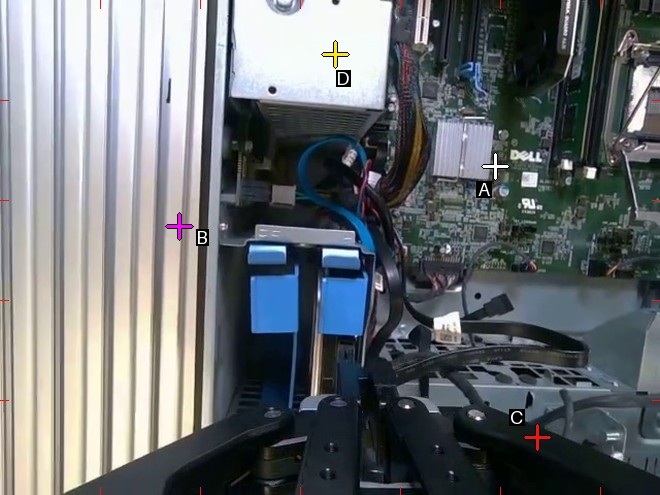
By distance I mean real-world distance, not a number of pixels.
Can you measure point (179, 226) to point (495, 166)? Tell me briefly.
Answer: About 10.0 inches.
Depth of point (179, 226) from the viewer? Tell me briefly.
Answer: Around 13.0 inches.
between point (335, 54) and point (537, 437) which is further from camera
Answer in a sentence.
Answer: The more distant is point (335, 54).
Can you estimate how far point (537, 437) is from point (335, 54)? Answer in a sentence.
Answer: The distance is about 5.8 inches.
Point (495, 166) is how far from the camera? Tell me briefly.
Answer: 12.4 inches.
